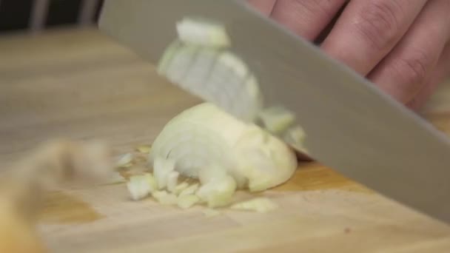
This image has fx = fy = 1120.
how long is the chopped onion piece at x=203, y=32
In cm, please. Answer: Roughly 2.2 cm at its longest.
How wide must the gripper open to fit around the chopped onion piece at x=203, y=32? In cm, please. Answer: Approximately 1.0 cm.
longest dimension the onion at x=223, y=150
In cm, please. Answer: Best guess, 6.4 cm.
wondering how long the minced onion bit at x=256, y=205 is
In cm, please. Answer: That's around 2.0 cm.
